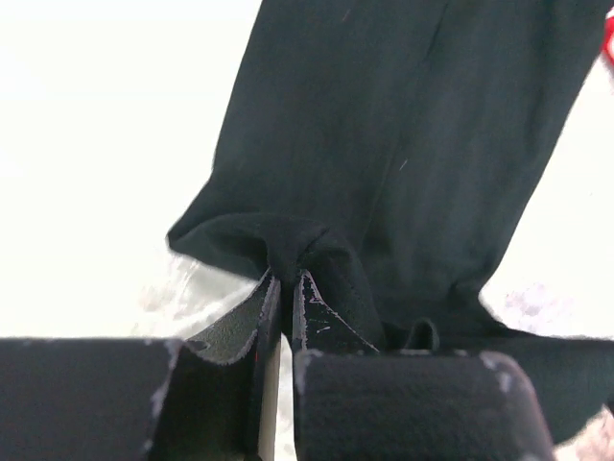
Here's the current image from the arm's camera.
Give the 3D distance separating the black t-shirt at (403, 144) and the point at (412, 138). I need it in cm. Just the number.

0.7

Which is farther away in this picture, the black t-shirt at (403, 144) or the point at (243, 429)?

black t-shirt at (403, 144)

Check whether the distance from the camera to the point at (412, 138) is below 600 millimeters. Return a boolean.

true

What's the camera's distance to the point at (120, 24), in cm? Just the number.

19.8

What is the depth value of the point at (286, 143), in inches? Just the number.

9.0

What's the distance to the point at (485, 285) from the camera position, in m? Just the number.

0.302

